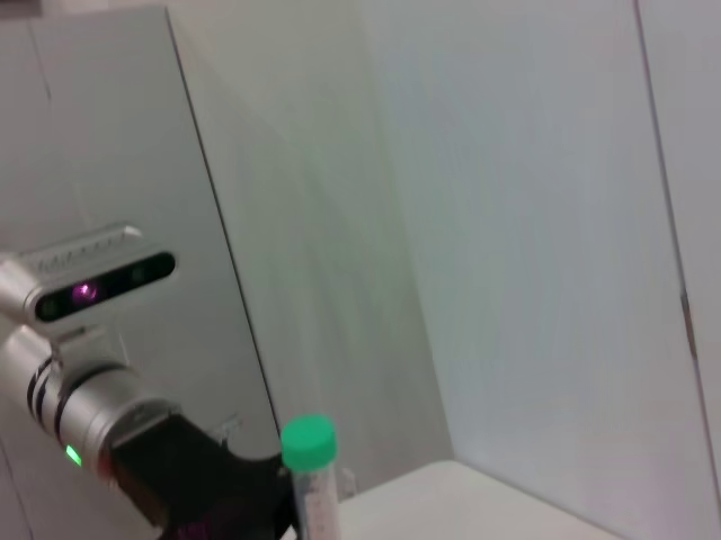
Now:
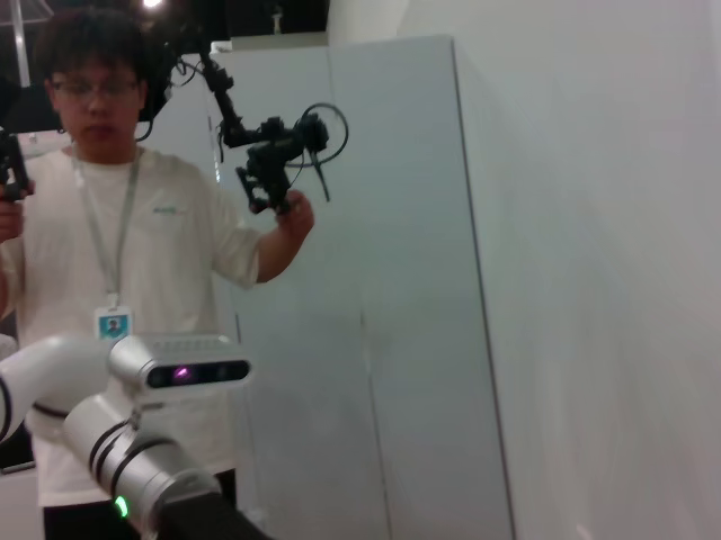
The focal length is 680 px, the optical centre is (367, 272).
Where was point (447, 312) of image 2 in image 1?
[201, 279]
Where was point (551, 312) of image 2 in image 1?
[294, 265]
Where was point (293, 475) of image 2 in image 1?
[60, 472]
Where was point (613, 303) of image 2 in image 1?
[341, 249]
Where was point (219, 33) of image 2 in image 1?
out of view
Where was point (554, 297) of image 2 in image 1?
[295, 251]
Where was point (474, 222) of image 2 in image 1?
[216, 187]
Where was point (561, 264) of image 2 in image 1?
[295, 220]
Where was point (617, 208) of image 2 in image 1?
[331, 163]
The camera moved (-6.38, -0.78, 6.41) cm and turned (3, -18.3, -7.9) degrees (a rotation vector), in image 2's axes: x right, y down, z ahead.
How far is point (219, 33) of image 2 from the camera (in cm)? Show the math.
In image 1: out of view, so can't triangulate
Depth ≈ 388.3 cm
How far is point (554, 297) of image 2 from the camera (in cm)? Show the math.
In image 1: (295, 251)
Lens distortion: small
Corrected for the turn = (295, 251) rotated by (-3, 18.3, 7.9) degrees = (515, 292)
Disparity in x = 515 - 554 = -39 px
Pixels from centre = 515 - 367 = 148 px
Depth = (focal length × move right - pixels from centre × move ahead) / disparity = (680 × (-6.38) - 148 × 6.41) / (-39) = (-4338.4 - 948.68) / (-39) = -5287.08 / (-39) = 135.6 cm
